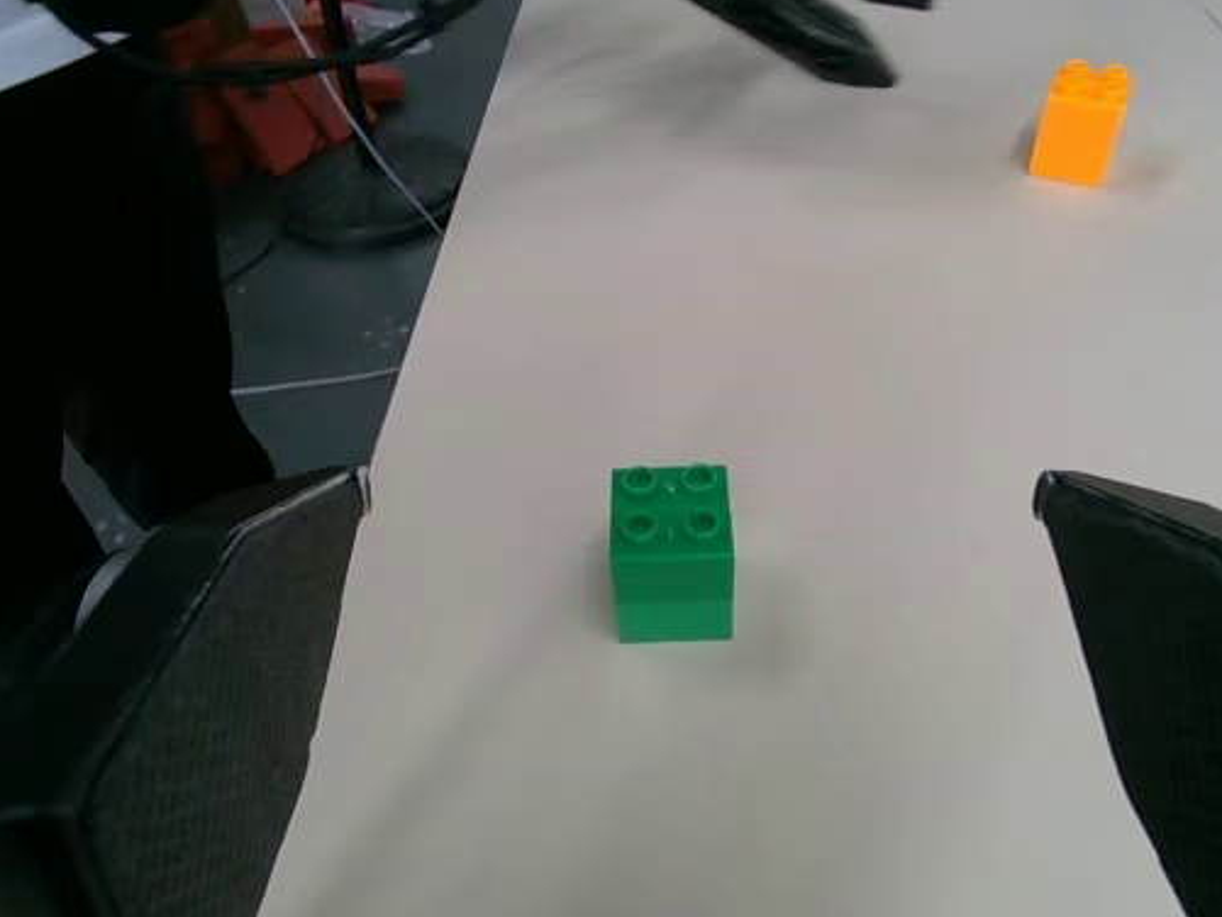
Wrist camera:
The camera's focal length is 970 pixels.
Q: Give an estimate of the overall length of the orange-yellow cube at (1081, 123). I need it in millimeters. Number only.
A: 48
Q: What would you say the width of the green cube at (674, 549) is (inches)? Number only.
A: 1.1
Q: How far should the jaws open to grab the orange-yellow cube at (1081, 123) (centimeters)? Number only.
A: 3.3
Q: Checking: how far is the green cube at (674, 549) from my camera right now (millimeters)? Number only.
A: 230
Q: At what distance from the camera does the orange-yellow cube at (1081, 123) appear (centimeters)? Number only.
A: 39.3
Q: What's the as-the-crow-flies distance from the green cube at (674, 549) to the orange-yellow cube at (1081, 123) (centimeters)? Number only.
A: 28.1
